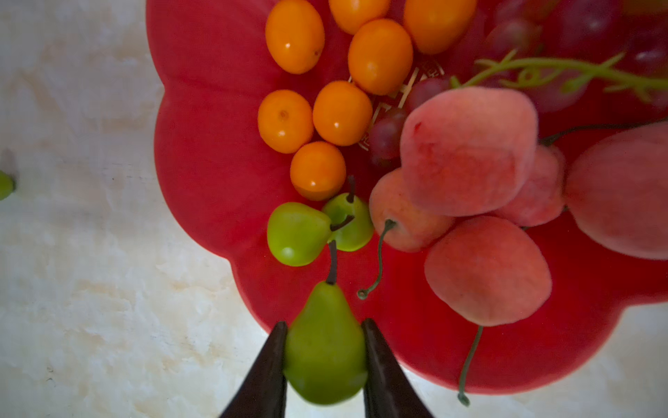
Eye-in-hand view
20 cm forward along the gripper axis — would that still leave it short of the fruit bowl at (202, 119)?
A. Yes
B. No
B
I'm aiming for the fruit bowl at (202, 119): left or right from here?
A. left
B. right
A
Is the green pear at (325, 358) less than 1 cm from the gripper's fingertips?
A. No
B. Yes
A
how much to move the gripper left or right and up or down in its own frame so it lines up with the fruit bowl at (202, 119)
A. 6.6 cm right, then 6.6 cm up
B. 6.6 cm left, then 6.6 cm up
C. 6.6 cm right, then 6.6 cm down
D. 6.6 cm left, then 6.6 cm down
B
